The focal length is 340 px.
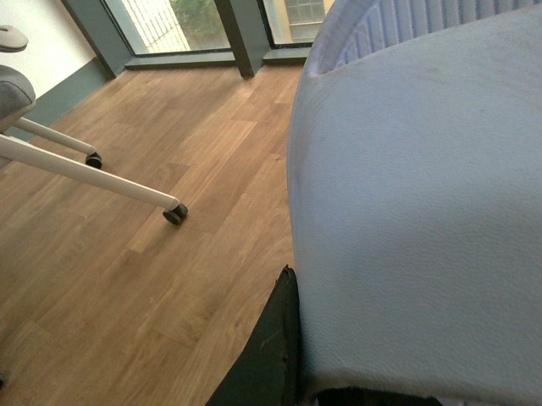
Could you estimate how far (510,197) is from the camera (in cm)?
6.3

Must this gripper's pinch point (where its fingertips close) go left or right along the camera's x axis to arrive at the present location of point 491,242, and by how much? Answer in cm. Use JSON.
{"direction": "right", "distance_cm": 3.2}

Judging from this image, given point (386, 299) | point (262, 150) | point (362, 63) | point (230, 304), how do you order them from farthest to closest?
point (262, 150) > point (230, 304) > point (362, 63) > point (386, 299)

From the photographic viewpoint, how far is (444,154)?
2.55 inches

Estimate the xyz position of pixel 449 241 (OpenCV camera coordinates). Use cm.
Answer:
(3.3, 0.6, 6.3)

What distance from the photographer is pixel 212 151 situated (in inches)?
40.12

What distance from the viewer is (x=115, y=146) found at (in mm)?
1233

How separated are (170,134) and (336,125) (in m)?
1.186

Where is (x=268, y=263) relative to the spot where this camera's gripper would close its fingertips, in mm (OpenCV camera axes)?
(-13, 89, 570)

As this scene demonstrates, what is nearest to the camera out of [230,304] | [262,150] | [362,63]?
[362,63]

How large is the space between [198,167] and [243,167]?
149 millimetres

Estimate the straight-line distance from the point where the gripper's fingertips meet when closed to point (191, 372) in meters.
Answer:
0.557

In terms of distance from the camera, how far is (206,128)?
44.71 inches

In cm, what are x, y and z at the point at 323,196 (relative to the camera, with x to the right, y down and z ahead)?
(1.2, -0.2, 7.4)

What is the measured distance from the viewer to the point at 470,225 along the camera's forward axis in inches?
2.49

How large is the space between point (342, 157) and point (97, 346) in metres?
0.748

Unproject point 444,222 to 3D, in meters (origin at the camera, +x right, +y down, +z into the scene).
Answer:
(0.033, 0.003, 0.063)

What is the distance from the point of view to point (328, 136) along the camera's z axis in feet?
0.255

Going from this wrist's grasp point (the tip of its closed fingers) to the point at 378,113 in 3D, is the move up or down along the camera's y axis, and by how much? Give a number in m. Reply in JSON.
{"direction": "up", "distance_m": 0.042}

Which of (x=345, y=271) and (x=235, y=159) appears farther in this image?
(x=235, y=159)

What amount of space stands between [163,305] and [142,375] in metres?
0.133

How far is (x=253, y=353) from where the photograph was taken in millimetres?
64

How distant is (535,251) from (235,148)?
96.0 centimetres

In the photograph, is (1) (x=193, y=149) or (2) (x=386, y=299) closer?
(2) (x=386, y=299)

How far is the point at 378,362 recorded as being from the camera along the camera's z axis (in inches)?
2.39

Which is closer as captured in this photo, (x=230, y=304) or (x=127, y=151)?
(x=230, y=304)

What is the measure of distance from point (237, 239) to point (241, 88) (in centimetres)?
74.3
